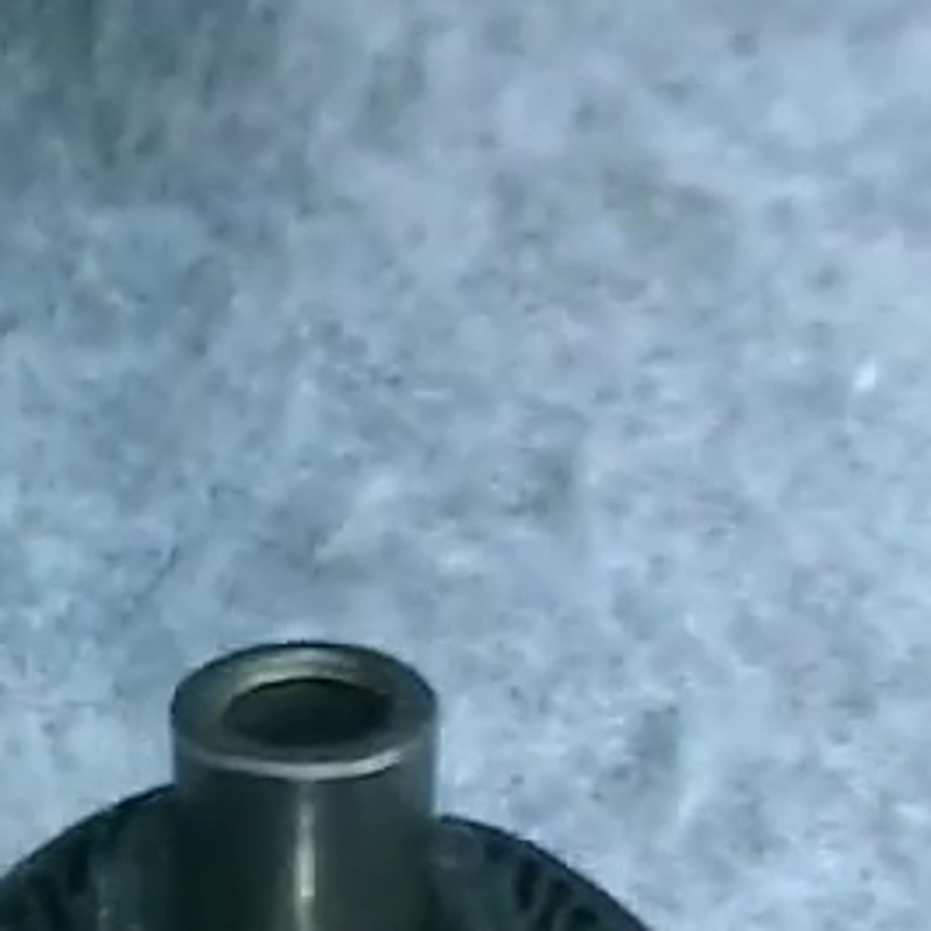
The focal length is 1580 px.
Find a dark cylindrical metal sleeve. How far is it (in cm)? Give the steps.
Pixel: (341, 925)
Endpoints: (183, 908), (425, 908)
Apparent span = 425 - 183 = 242 px
Real span ~ 1.7 cm
Depth = focal length * real span / apparent span = 1580 * 1.7 / 242 = 11.1 cm
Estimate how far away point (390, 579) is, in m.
0.15
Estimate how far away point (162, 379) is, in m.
0.14
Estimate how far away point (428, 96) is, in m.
0.14
